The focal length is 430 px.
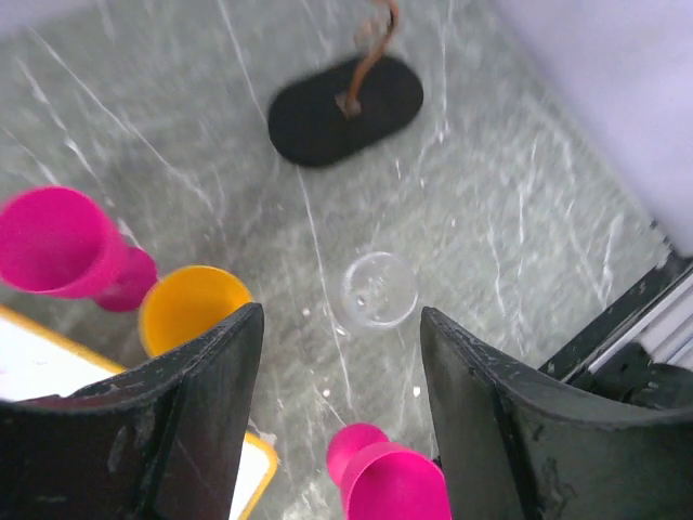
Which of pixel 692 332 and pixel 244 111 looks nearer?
pixel 244 111

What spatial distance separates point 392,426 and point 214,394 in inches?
16.65

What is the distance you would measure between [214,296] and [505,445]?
0.333 meters

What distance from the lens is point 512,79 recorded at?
622mm

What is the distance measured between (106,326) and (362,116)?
1.287ft

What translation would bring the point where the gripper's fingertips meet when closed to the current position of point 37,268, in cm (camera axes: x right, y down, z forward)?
(-25.8, -1.4, 20.0)

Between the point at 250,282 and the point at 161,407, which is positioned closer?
the point at 161,407

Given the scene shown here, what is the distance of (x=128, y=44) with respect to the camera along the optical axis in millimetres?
532

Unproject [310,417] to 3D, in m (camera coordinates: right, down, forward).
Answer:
(-0.039, 0.172, 0.472)

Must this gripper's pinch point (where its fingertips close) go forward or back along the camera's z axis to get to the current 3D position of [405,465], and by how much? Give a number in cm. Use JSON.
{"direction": "forward", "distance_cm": 23.1}

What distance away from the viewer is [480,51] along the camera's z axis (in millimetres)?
623

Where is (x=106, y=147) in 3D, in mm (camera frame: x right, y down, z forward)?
(-284, -137, 500)

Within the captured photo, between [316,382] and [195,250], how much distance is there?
20.6 cm

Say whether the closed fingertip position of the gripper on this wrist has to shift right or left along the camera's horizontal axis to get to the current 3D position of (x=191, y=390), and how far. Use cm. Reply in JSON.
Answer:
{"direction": "left", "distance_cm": 3.3}

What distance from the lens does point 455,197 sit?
562 mm

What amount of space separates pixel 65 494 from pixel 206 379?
1.63 inches

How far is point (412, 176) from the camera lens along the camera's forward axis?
558 millimetres

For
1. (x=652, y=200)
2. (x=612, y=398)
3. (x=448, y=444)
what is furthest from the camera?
(x=652, y=200)

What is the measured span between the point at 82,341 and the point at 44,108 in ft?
0.923

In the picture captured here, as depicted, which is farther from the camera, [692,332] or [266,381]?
[692,332]

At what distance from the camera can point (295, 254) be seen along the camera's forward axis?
509 mm

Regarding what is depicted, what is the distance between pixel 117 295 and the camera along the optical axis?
1.452 feet

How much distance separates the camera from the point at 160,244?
48.6 cm

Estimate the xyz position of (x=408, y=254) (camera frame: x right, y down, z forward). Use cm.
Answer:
(7.9, -1.1, 53.3)

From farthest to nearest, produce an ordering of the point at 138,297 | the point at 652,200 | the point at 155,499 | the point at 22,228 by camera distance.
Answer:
the point at 652,200 > the point at 138,297 > the point at 22,228 > the point at 155,499

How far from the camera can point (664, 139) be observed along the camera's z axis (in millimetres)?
569

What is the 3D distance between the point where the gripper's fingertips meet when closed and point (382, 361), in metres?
0.365
